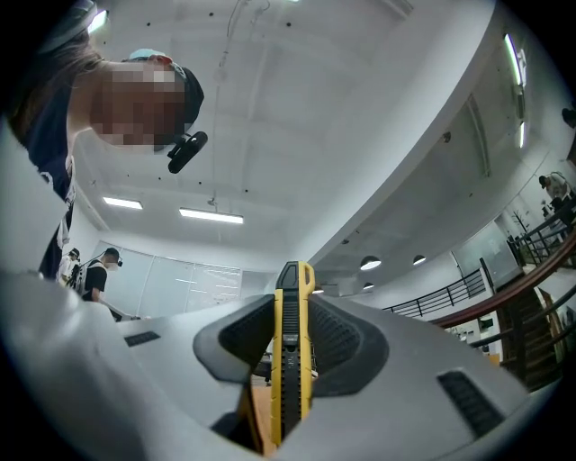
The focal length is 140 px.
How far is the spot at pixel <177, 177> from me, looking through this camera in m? roughly 2.47 m
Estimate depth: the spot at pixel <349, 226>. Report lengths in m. roughly 1.59 m
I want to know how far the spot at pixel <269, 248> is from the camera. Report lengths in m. roughly 3.64 m
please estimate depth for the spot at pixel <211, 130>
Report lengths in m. roughly 1.91 m
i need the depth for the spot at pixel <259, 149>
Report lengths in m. roughly 2.30 m
